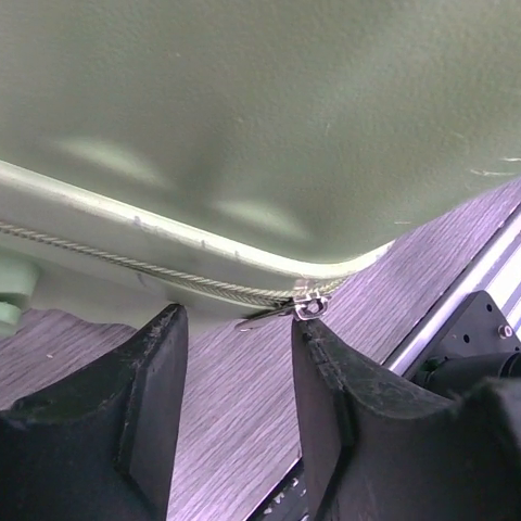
Measure the sideways offset of the zip slider @ (x=308, y=306) from the jaws. Tell me briefly.
It comes to 2 centimetres right.
How much distance separates the camera from the zip slider @ (x=308, y=306)? Tell me briefly.
The camera is 13 centimetres from the zip slider @ (x=308, y=306).
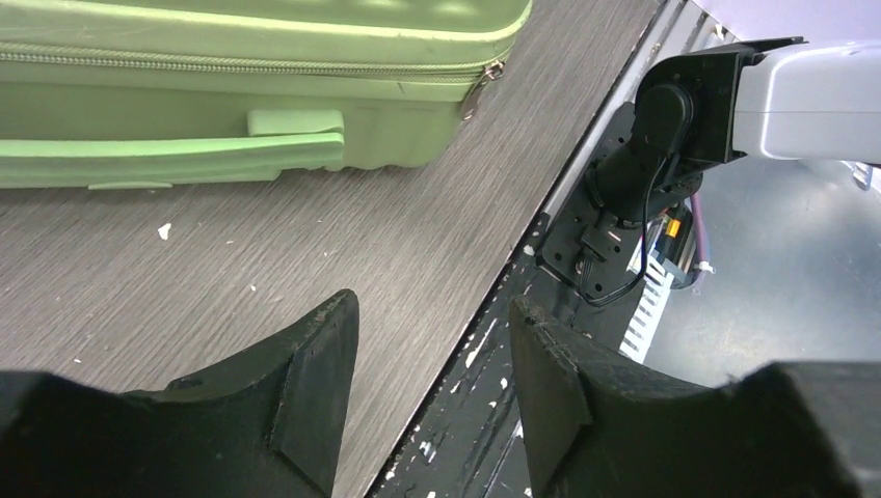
Measure the sideways offset of the zip slider from the jaws. Tell me briefly.
It comes to 3 centimetres right.
How much distance separates the camera from the zip slider? Tell me briefly.
The camera is 22 centimetres from the zip slider.
